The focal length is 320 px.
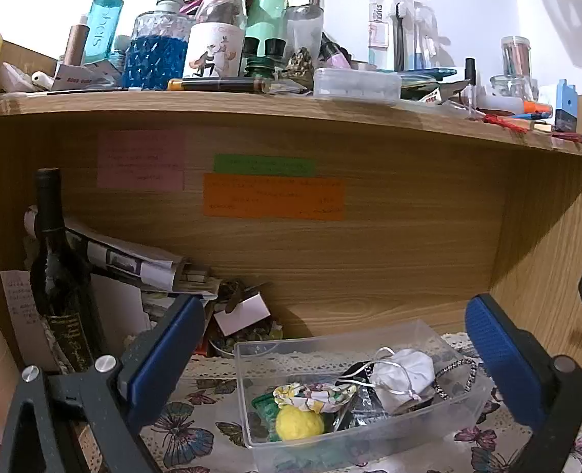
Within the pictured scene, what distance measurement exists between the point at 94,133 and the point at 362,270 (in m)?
0.474

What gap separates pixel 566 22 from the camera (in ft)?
0.933

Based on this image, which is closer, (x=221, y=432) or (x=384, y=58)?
(x=221, y=432)

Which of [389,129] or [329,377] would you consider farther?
[329,377]

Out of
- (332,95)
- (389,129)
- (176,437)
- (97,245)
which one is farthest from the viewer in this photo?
(97,245)

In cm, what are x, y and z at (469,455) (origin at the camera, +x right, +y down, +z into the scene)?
(17.8, 24.4, 23.7)

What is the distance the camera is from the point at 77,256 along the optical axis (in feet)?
0.859

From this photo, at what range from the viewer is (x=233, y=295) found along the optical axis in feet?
1.326

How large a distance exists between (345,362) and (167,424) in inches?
9.87

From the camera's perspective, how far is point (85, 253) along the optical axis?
30.8 centimetres

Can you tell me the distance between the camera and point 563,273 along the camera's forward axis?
341mm

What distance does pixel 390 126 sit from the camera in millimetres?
228

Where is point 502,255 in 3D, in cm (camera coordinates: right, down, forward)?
(39.0, 4.3, 49.3)

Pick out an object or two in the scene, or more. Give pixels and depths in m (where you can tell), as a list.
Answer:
- patterned scrunchie (310, 397): 0.254 m
- dark wine bottle (56, 266)
- yellow ball (300, 422): 0.256 m
- white drawstring pouch (405, 376): 0.267 m
- clear plastic bin (387, 428)
- wooden shelf (284, 117): 0.229 m

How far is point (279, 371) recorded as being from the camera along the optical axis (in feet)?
1.298

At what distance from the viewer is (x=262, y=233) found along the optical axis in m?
0.463

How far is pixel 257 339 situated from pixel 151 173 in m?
0.277

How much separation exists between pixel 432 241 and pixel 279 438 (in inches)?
15.43
